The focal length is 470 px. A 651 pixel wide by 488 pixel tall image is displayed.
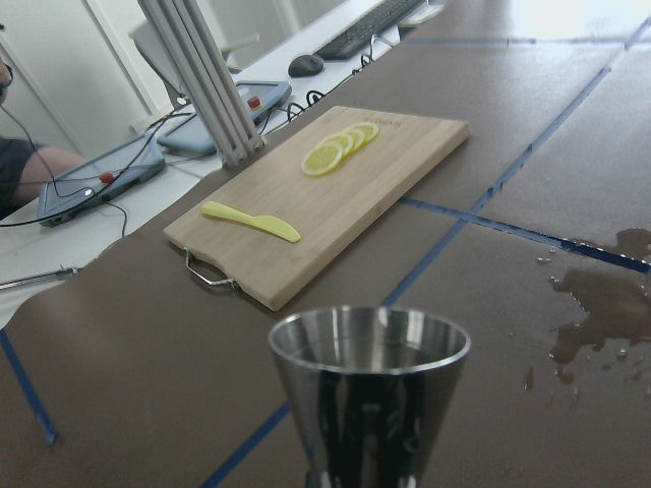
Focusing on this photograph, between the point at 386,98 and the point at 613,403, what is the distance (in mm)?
558

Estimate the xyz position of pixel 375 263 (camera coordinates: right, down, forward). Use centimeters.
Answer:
(4.8, 1.6, 45.5)

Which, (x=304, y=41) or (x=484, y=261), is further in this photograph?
(x=304, y=41)

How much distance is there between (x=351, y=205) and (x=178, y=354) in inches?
9.11

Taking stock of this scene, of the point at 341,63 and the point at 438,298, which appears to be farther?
the point at 341,63

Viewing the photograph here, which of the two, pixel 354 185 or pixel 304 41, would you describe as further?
pixel 304 41

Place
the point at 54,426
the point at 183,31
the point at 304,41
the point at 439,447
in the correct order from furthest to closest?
1. the point at 304,41
2. the point at 183,31
3. the point at 54,426
4. the point at 439,447

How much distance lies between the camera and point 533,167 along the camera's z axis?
19.38 inches

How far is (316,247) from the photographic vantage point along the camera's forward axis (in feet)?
1.56

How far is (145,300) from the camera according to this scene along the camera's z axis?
525 mm

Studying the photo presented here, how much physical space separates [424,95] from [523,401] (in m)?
0.51

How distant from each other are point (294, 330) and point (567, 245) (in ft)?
1.00

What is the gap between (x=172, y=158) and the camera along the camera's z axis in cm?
109.7

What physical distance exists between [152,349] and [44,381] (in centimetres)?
12.0

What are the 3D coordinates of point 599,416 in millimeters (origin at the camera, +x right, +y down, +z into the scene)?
(167, 104, 287)

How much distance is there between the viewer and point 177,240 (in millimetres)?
572

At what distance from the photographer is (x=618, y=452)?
0.27m

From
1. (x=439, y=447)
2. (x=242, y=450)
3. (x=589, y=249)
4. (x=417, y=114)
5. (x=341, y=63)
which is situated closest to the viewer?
(x=439, y=447)

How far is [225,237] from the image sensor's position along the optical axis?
543 millimetres

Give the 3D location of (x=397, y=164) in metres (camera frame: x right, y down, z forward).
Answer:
(0.082, -0.096, 0.548)

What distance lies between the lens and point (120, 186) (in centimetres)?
101.7

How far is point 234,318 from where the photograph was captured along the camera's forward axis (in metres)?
0.46

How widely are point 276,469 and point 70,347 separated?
0.985 ft
